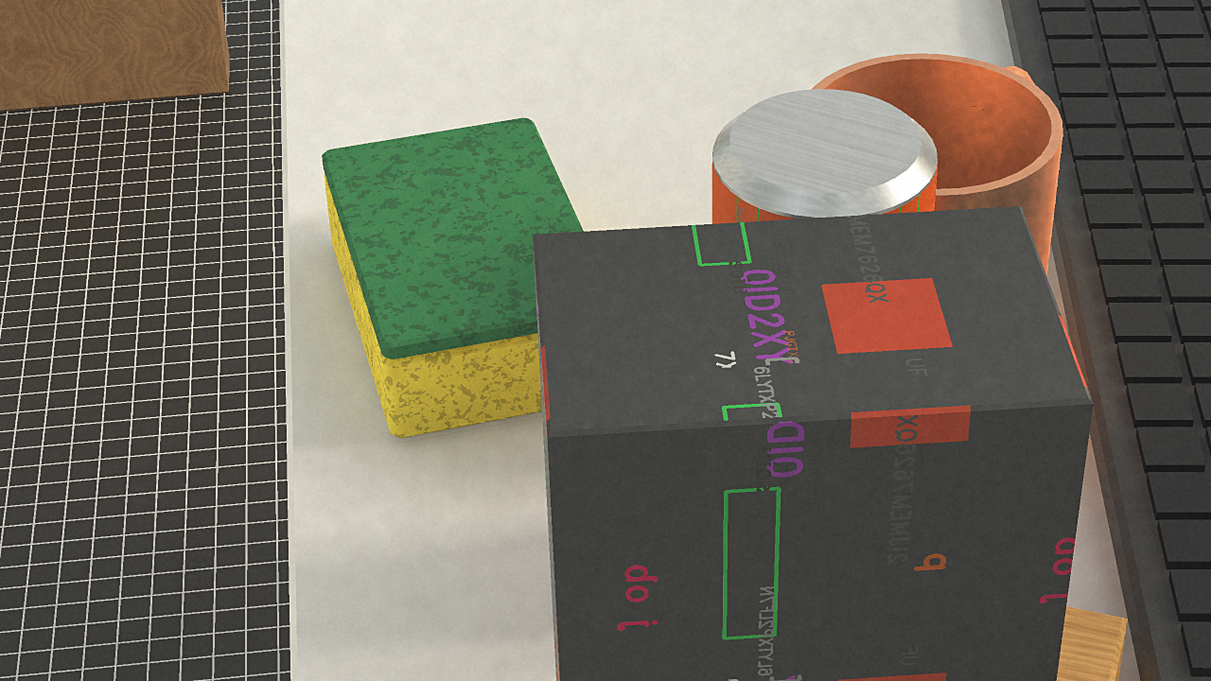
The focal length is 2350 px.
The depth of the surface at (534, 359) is 671 millimeters.
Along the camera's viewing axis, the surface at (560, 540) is 439 millimeters out.
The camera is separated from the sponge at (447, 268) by 683 millimeters.
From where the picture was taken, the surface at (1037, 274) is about 457 millimeters away.
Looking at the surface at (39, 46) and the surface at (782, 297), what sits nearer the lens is the surface at (782, 297).
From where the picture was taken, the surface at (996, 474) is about 436 millimeters away.
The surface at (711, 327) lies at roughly 447 millimeters from the camera.
